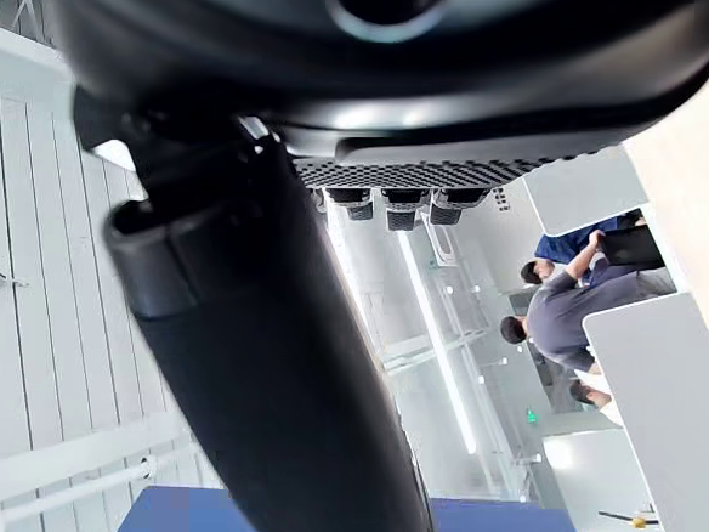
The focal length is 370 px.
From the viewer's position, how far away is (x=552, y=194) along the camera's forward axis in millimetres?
1063

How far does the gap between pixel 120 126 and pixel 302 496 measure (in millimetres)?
64

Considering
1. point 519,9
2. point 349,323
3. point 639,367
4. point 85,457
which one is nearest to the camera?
point 519,9

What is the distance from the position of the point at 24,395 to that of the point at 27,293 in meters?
0.45

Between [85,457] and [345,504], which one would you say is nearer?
[345,504]

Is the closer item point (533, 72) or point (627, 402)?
point (533, 72)

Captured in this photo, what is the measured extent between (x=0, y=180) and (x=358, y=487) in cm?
241.8

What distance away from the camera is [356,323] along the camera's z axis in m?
0.07

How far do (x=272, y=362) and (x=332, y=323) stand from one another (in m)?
0.01

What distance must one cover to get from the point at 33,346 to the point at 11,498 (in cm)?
59.2

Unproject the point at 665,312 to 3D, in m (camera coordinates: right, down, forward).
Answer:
(0.779, 0.117, 0.918)

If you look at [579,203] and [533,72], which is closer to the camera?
[533,72]

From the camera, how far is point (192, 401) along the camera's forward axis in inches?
2.19

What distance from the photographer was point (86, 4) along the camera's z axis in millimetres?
40

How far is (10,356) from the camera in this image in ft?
4.95

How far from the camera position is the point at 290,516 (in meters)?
0.07

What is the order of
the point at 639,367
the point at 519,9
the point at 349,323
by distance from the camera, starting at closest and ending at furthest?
the point at 519,9 → the point at 349,323 → the point at 639,367

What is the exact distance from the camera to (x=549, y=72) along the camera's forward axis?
0.05m

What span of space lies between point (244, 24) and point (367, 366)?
54 mm

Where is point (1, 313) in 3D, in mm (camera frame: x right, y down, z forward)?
(-1497, 204, 1537)

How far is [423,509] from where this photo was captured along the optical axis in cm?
8.5

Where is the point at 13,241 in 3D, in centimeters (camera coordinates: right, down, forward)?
(-157.1, -11.5, 167.1)

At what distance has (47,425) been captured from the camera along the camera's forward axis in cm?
154.2
